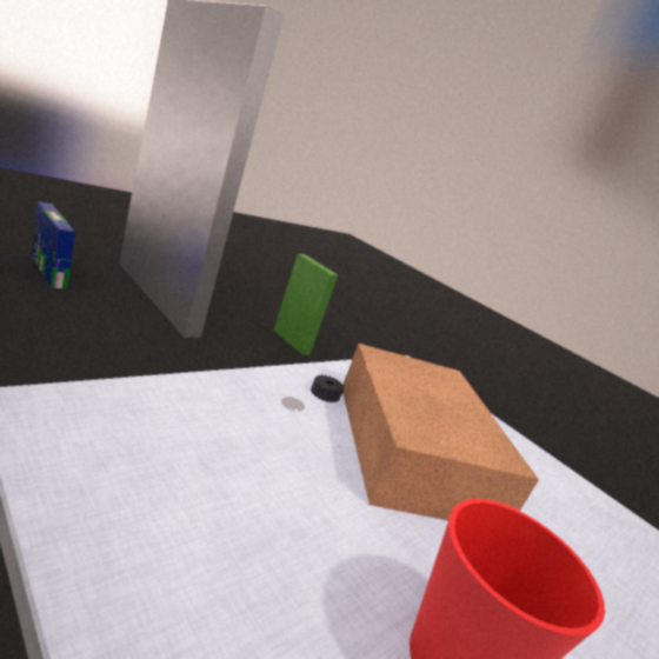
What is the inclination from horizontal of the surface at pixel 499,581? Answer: 82°
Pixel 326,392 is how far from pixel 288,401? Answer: 45 mm
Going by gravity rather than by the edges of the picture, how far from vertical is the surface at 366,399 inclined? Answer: 0°
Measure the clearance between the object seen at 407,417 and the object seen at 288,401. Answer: 48 mm
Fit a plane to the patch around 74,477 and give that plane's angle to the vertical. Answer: 90°
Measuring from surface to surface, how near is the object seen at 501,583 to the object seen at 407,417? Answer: 80 mm
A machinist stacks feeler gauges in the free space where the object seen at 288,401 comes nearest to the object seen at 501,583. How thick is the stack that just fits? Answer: 215 mm
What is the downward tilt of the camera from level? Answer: 20°
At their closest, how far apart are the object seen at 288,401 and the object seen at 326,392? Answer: 25 mm
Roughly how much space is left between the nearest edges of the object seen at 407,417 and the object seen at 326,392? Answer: 4 mm
